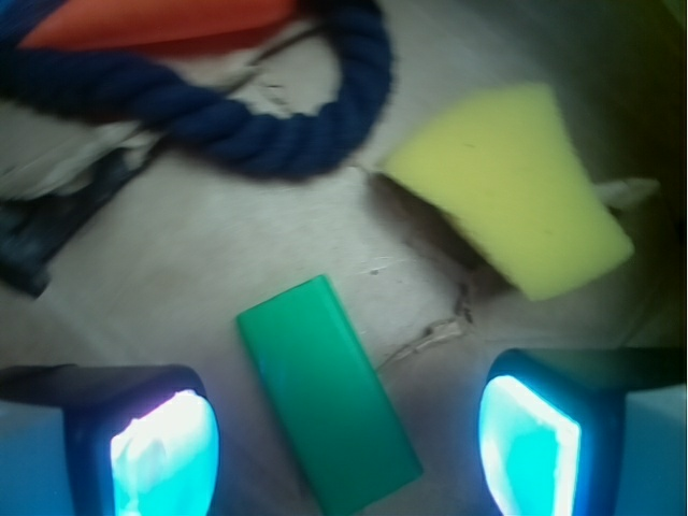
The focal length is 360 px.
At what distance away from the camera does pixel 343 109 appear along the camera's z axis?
0.352 feet

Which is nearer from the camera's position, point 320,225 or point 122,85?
point 122,85

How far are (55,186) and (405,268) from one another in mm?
103

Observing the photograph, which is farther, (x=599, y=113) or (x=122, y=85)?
(x=599, y=113)

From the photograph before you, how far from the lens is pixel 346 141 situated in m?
0.109

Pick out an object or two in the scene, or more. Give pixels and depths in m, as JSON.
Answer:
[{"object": "cardboard floor", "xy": [216, 247], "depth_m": 0.112}]

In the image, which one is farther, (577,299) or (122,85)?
(577,299)

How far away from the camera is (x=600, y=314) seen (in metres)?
0.115

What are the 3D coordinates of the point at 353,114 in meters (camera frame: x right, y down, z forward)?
(0.008, -0.046, 0.108)

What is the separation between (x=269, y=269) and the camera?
0.113 metres

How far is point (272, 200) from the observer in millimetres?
115

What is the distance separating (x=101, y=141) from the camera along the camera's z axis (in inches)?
3.79

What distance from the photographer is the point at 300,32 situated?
0.117 m

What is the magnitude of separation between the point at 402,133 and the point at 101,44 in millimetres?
99

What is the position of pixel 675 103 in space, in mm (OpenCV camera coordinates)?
(119, -54, 104)

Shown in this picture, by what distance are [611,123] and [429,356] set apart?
105 mm

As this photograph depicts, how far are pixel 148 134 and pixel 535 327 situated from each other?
13.6cm

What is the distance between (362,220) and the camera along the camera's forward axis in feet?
0.384
